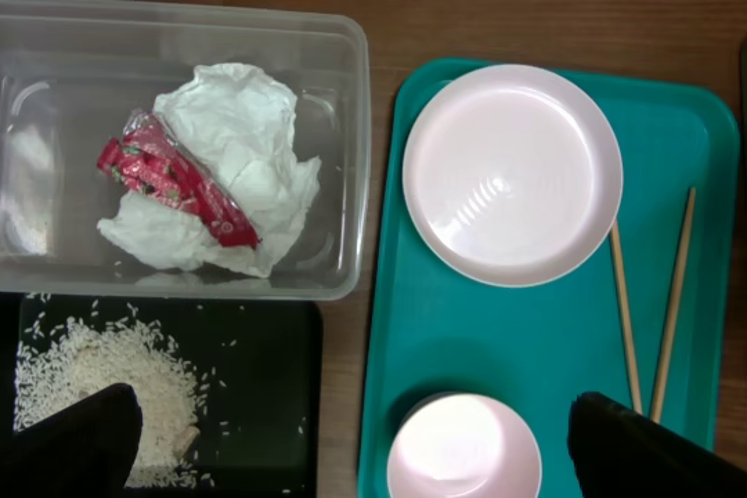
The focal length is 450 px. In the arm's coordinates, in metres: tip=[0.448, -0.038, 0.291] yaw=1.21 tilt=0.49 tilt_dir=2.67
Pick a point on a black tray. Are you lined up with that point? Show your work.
Black tray: at (262, 464)
Where the gripper would land: (335, 299)
Offset right in the image ≈ -0.061 m
Offset up in the image ≈ -0.141 m
Image right, in the arm's axes = (cos(yaw), sin(yaw)) = (cos(1.21), sin(1.21)) = (0.353, 0.936)
Image up, in the arm's axes = (-sin(yaw), cos(yaw)) = (-0.936, 0.353)
Move = offset right × image right + offset up × image up = -0.061 × (0.353, 0.936) + (-0.141) × (-0.936, 0.353) = (0.110, -0.107) m
Goal = tip + move = (0.448, -0.038) + (0.110, -0.107) = (0.558, -0.145) m
Distance to move = √(0.110² + (-0.107)²) = 0.153 m
Lined up (within 0.02 m)? 0.153 ≥ 0.02, so no
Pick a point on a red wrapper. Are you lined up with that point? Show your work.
Red wrapper: at (148, 161)
Where the gripper would land: (335, 299)
Offset right in the image ≈ -0.145 m
Offset up in the image ≈ 0.110 m
Image right, in the arm's axes = (cos(yaw), sin(yaw)) = (cos(1.21), sin(1.21)) = (0.353, 0.936)
Image up, in the arm's axes = (-sin(yaw), cos(yaw)) = (-0.936, 0.353)
Move = offset right × image right + offset up × image up = -0.145 × (0.353, 0.936) + 0.110 × (-0.936, 0.353) = (-0.154, -0.097) m
Goal = tip + move = (0.448, -0.038) + (-0.154, -0.097) = (0.294, -0.135) m
Distance to move = √((-0.154)² + (-0.097)²) = 0.182 m
Lined up (within 0.02 m)? 0.182 ≥ 0.02, so no
